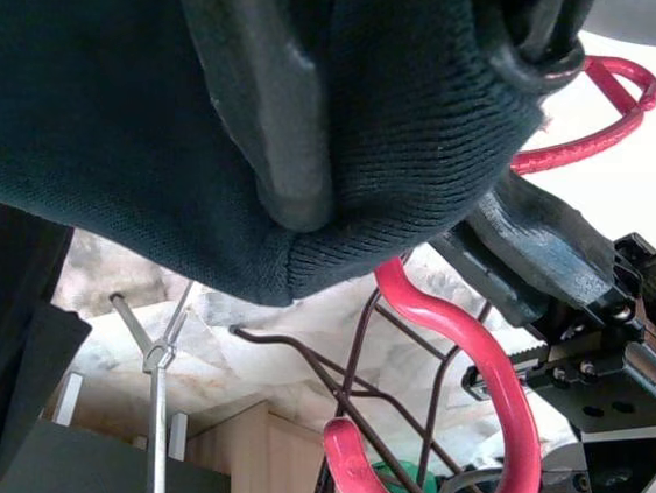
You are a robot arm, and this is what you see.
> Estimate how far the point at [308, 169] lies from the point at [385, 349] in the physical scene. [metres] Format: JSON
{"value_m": 1.330}
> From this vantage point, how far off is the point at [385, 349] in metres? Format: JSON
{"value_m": 1.350}
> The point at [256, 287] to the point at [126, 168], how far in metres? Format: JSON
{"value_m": 0.038}
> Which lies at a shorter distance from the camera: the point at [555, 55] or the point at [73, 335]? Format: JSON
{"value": "point at [555, 55]"}
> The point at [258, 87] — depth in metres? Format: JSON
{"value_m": 0.065}
